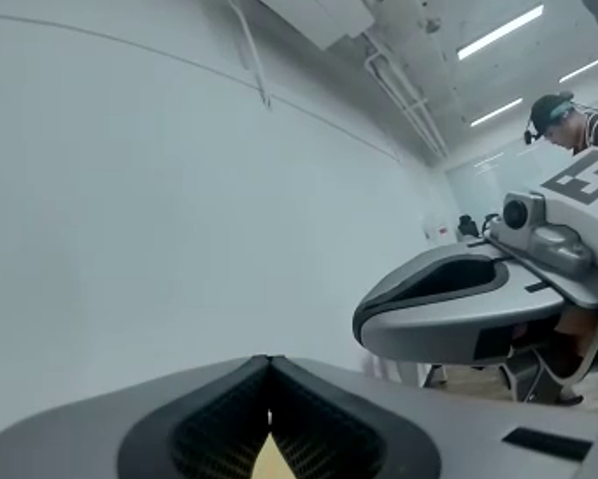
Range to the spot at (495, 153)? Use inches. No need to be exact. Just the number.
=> 200
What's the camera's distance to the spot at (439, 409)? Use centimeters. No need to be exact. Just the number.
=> 6
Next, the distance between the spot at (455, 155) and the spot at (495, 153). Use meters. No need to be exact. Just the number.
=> 0.90
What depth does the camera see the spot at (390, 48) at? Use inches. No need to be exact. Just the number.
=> 105
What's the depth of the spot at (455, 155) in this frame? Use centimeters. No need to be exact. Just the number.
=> 558
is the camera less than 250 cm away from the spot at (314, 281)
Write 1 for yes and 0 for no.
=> 1
